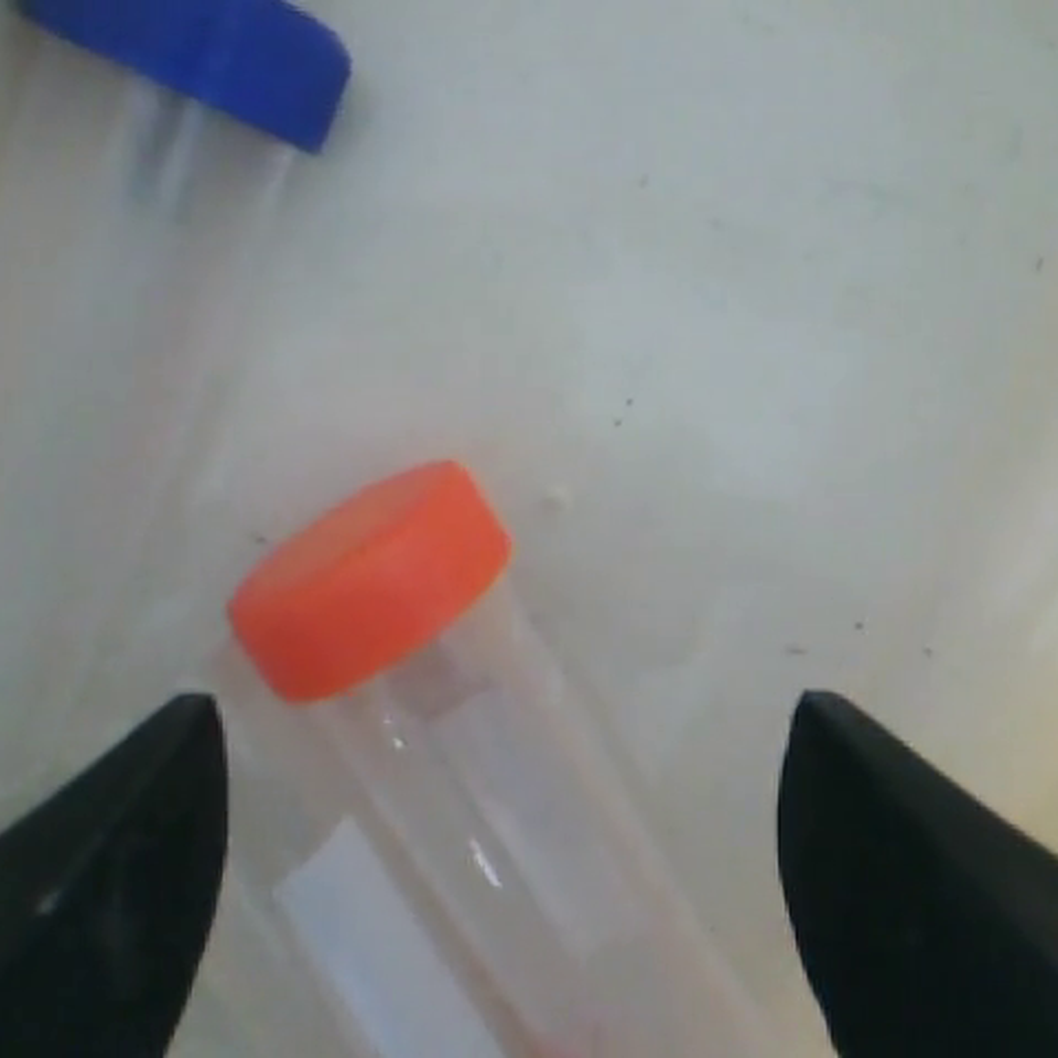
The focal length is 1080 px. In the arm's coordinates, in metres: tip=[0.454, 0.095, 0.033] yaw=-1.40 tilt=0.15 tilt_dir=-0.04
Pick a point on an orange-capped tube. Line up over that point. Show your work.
Orange-capped tube: at (468, 706)
Where the gripper would land: (500, 682)
Error right in the image ≈ -0.005 m
Error up in the image ≈ -0.003 m
Image right, in the arm's axes = (cos(yaw), sin(yaw)) = (cos(-1.40), sin(-1.40)) = (0.170, -0.985)
Image up, in the arm's axes = (-sin(yaw), cos(yaw)) = (0.985, 0.170)
Move = error right × image right + error up × image up = -0.005 × (0.170, -0.985) + (-0.003) × (0.985, 0.170) = (-0.004, 0.004) m
Goal = tip + move = (0.454, 0.095) + (-0.004, 0.004) = (0.450, 0.099) m
Distance to move = √((-0.004)² + 0.004²) = 0.006 m
Lined up to begin with (within 0.02 m)? 0.006 < 0.02, so yes
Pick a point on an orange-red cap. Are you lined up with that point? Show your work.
Orange-red cap: at (371, 583)
Where the gripper would land: (500, 682)
Error right in the image ≈ -0.016 m
Error up in the image ≈ 0.021 m
Image right, in the arm's axes = (cos(yaw), sin(yaw)) = (cos(-1.40), sin(-1.40)) = (0.170, -0.985)
Image up, in the arm's axes = (-sin(yaw), cos(yaw)) = (0.985, 0.170)
Move = error right × image right + error up × image up = -0.016 × (0.170, -0.985) + 0.021 × (0.985, 0.170) = (0.018, 0.019) m
Goal = tip + move = (0.454, 0.095) + (0.018, 0.019) = (0.472, 0.114) m
Distance to move = √(0.018² + 0.019²) = 0.026 m
Lined up (within 0.02 m)? 0.026 ≥ 0.02, so no
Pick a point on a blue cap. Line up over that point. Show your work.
Blue cap: at (258, 60)
Where the gripper would land: (500, 682)
Error right in the image ≈ -0.028 m
Error up in the image ≈ 0.075 m
Image right, in the arm's axes = (cos(yaw), sin(yaw)) = (cos(-1.40), sin(-1.40)) = (0.170, -0.985)
Image up, in the arm's axes = (-sin(yaw), cos(yaw)) = (0.985, 0.170)
Move = error right × image right + error up × image up = -0.028 × (0.170, -0.985) + 0.075 × (0.985, 0.170) = (0.069, 0.040) m
Goal = tip + move = (0.454, 0.095) + (0.069, 0.040) = (0.523, 0.135) m
Distance to move = √(0.069² + 0.040²) = 0.080 m
Lined up to begin with (within 0.02 m)? 0.080 ≥ 0.02, so no
